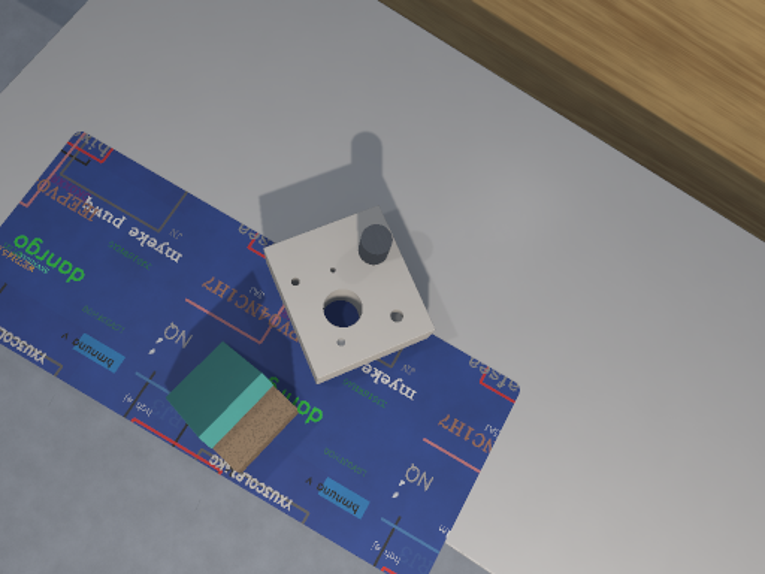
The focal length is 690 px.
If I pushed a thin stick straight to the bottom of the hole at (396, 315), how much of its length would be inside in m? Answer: 0.013
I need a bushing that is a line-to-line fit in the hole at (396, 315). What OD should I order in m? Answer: 0.014
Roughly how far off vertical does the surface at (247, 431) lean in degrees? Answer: 90
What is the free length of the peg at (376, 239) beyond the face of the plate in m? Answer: 0.039
